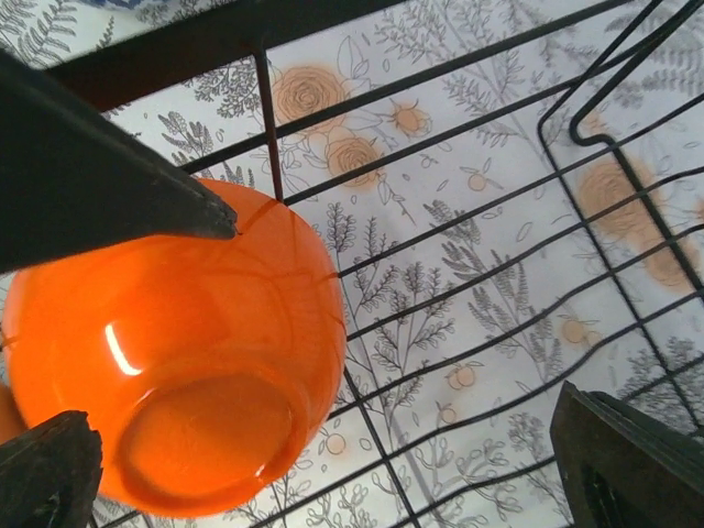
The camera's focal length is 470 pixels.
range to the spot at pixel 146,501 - 125 mm.
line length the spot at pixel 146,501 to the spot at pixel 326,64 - 219 mm.
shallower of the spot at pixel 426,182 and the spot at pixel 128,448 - The spot at pixel 128,448.
